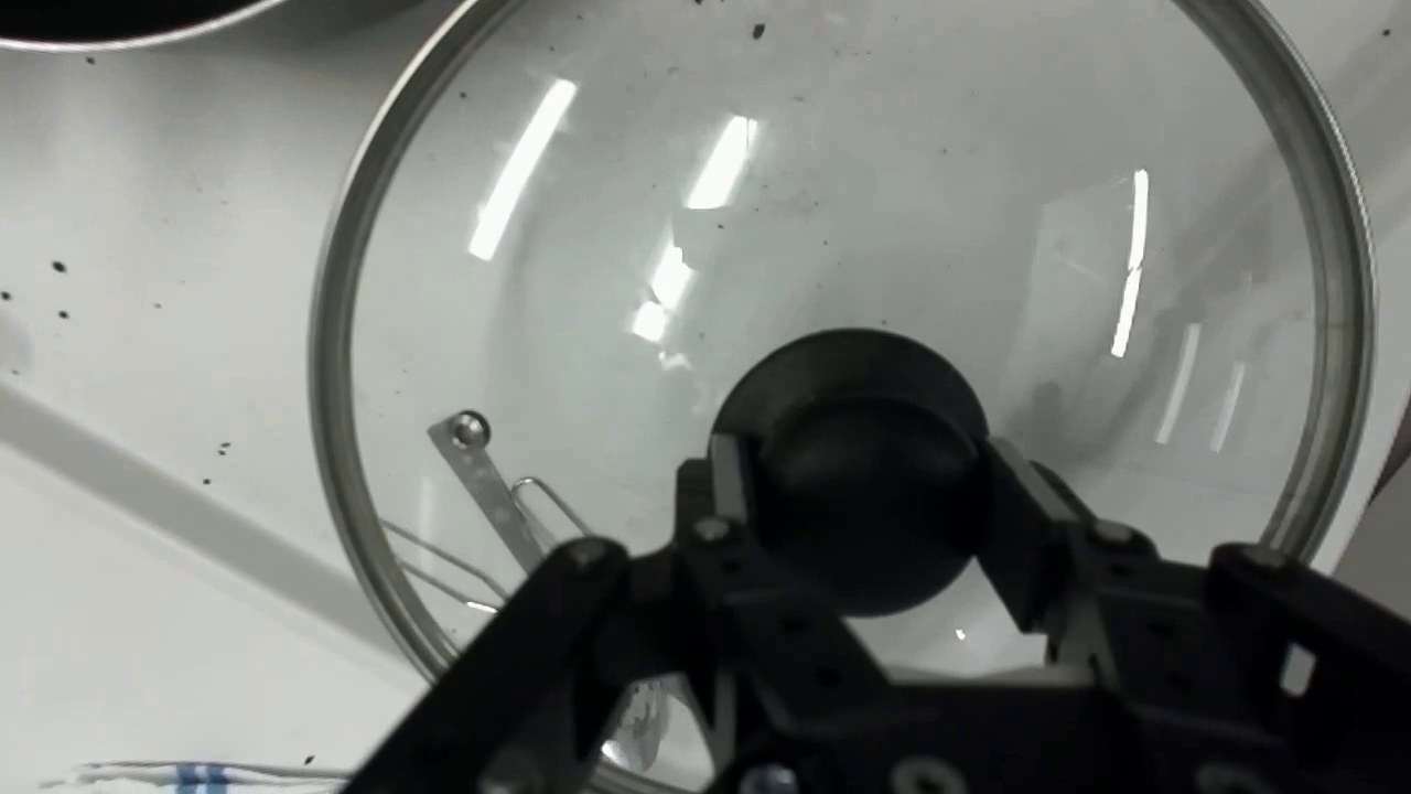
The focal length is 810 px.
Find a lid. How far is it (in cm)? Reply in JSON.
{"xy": [674, 183], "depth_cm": 28.1}
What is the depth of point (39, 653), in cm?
35.7
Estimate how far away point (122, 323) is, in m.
0.311
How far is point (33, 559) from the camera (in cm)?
33.8
